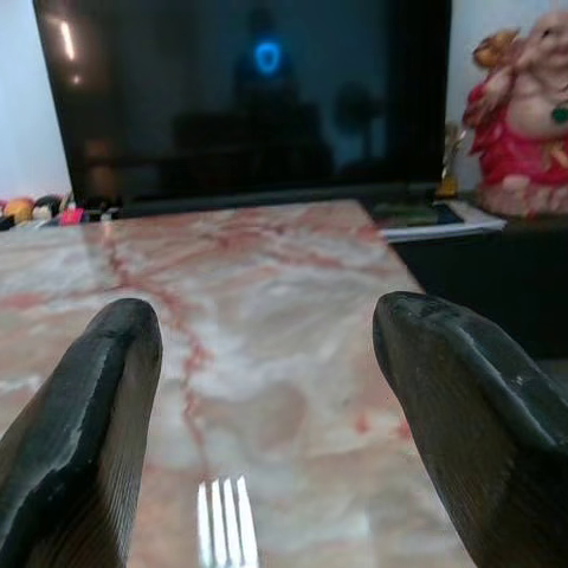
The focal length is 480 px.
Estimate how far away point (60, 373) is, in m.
0.070
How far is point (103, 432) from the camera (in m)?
0.060
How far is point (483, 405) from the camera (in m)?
0.064
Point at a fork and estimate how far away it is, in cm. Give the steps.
Position in the image: (227, 521)
Opposite edges: (198, 524), (252, 521)
Span in pixels = sqrt((252 - 198)^2 + (524 - 521)^2) = 54 px
Real span ≈ 2.6 cm
Distance = focal length * real span / span in pixels = 480 * 2.6 / 54 = 23.1 cm
